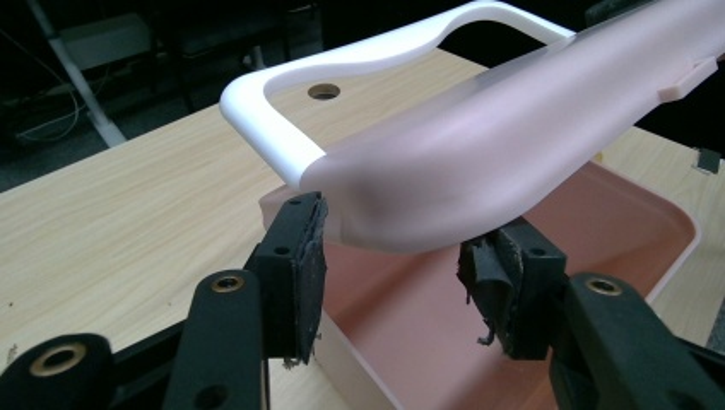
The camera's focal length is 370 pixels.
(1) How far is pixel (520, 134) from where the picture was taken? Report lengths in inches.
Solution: 3.4
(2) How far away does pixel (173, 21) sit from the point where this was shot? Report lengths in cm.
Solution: 121.3
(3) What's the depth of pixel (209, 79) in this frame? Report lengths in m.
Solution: 1.837
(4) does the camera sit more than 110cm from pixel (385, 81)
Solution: no
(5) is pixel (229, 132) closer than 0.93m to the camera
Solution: yes
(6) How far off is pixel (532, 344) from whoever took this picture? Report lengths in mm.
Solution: 77
